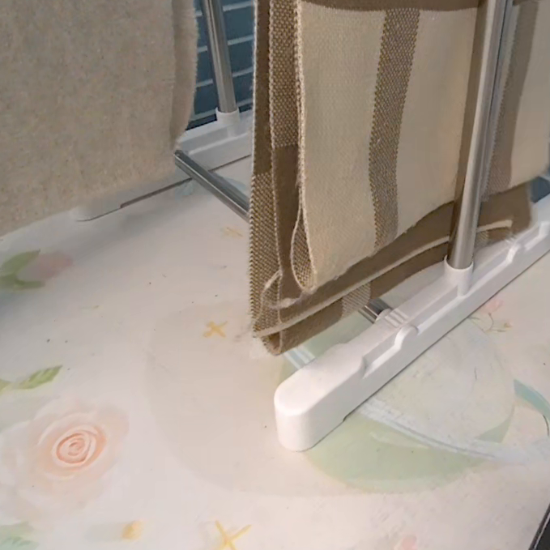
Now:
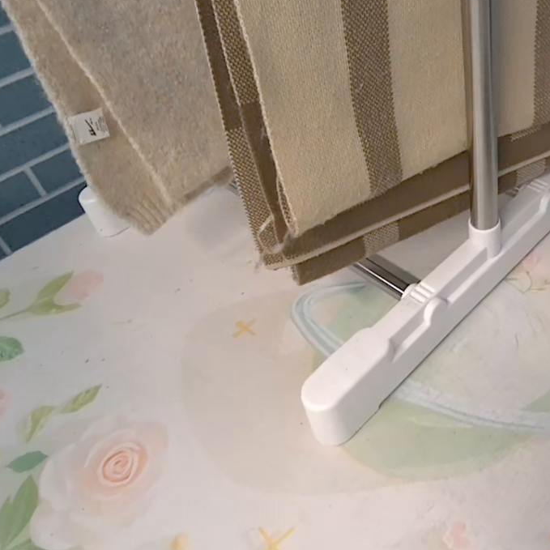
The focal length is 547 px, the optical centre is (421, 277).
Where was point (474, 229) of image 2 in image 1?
[449, 267]
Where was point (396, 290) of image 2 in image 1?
[371, 313]
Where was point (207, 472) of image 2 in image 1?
[167, 463]
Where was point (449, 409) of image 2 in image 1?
[408, 429]
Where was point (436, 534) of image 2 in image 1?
[387, 543]
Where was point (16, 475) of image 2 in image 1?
out of view
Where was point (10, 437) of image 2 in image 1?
out of view
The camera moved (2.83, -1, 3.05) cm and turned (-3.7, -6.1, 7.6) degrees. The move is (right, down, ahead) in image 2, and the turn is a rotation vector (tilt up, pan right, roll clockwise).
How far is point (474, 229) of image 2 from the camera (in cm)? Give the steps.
Match in image 1: (449, 267)
Lens distortion: small
With the camera's turn undone = (449, 267) rotated by (3.7, 6.1, -7.6) degrees = (504, 224)
Disparity in x = 504 - 474 = 30 px
Pixels from centre = 504 - 421 = 83 px
Depth = (focal length * move right - pixels from centre * move ahead) / disparity = (547 * 2.83 - 83 * 3.05) / 30 = (1548.01 - 253.15) / 30 = 1294.86 / 30 = 43.2 cm
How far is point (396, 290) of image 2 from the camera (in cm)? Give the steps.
Match in image 1: (371, 313)
Lens distortion: small
With the camera's turn undone = (371, 313) rotated by (3.7, 6.1, -7.6) degrees = (432, 280)
Disparity in x = 432 - 396 = 36 px
Pixels from centre = 432 - 421 = 11 px
Depth = (focal length * move right - pixels from centre * move ahead) / disparity = (547 * 2.83 - 11 * 3.05) / 36 = (1548.01 - 33.55) / 36 = 1514.46 / 36 = 42.1 cm
